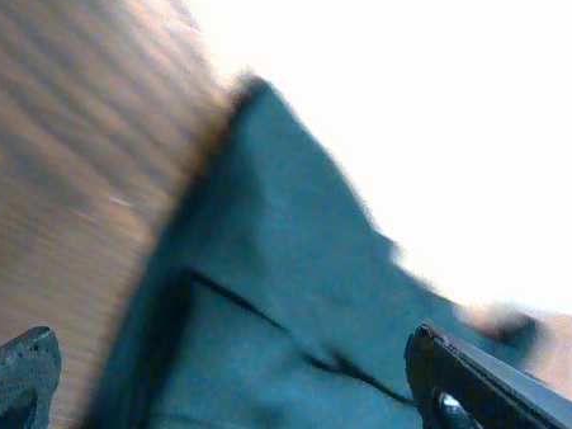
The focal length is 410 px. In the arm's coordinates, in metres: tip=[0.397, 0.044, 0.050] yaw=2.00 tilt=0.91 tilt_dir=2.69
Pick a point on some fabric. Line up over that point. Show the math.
Fabric: pixel (279, 309)
Where the gripper would land: (101, 307)
Gap right in the picture ≈ 0.074 m
Gap up in the picture ≈ -0.007 m
Picture right, in the arm's axes = (cos(yaw), sin(yaw)) = (cos(2.00), sin(2.00)) = (-0.416, 0.909)
Picture up, in the arm's axes = (-sin(yaw), cos(yaw)) = (-0.909, -0.416)
Move = gap right × picture right + gap up × picture up = 0.074 × (-0.416, 0.909) + (-0.007) × (-0.909, -0.416) = (-0.024, 0.070) m
New position = tip + move = (0.397, 0.044) + (-0.024, 0.070) = (0.373, 0.114) m
Length of the move = √((-0.024)² + 0.070²) = 0.074 m
Already lined up (within 0.02 m)? 0.074 ≥ 0.02, so no
